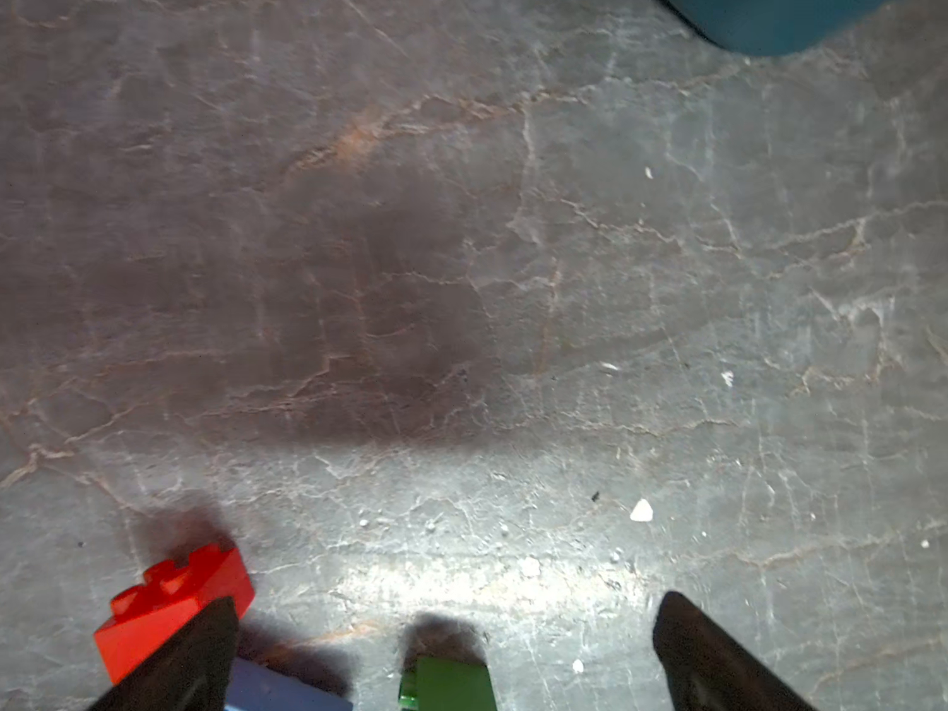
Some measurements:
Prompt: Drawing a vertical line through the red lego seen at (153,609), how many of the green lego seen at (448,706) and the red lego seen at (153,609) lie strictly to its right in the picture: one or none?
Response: One.

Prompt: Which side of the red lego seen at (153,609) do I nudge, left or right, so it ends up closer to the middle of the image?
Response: Left.

